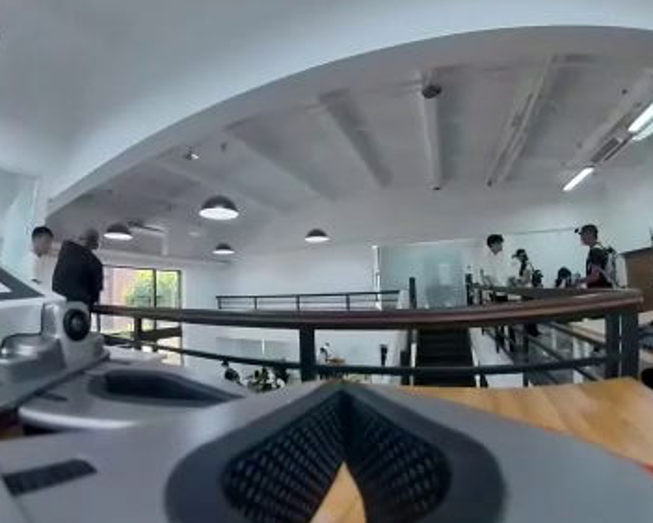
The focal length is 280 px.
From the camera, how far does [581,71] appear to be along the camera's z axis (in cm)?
208.8

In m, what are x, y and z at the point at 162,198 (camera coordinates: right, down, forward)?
(-3.607, -1.348, 5.676)

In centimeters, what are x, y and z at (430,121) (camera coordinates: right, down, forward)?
(146.3, -198.8, 354.7)

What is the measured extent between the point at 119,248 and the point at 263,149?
12.563 feet

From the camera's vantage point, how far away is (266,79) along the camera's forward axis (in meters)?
1.277

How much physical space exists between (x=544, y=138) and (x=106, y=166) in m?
5.845

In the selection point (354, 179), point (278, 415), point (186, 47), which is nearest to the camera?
point (278, 415)

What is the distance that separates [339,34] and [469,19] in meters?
0.623

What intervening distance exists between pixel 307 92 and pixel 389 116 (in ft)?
9.425

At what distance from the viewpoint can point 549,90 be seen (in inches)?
99.30

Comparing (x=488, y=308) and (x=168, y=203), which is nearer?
(x=488, y=308)

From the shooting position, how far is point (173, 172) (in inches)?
182.62

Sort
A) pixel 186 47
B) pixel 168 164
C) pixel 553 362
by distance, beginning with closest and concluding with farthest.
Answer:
pixel 553 362, pixel 186 47, pixel 168 164

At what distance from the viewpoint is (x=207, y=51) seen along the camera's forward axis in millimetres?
1504

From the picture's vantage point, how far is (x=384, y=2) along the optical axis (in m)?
1.061

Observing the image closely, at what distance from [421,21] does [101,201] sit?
6323mm

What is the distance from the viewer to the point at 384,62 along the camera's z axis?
1130mm

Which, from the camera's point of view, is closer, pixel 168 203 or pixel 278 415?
pixel 278 415

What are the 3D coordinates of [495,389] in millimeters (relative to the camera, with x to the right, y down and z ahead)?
(499, 393, 719)

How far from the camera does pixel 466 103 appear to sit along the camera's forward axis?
3.265 m

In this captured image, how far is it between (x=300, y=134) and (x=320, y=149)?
0.579 m

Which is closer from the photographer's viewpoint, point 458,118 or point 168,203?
point 458,118

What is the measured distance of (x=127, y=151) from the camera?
1.790 metres
